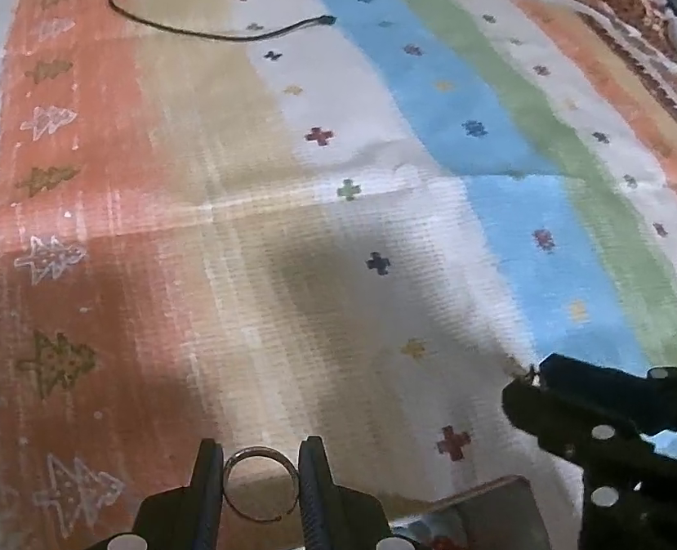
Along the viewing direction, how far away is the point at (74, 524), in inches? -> 7.0 in.
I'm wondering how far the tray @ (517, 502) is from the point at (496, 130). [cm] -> 32.6 cm.
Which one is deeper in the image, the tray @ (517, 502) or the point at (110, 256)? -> The point at (110, 256).
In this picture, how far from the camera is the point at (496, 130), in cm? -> 41.7 cm.
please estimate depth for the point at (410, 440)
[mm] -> 249 mm.
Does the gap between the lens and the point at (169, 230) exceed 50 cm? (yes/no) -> No.
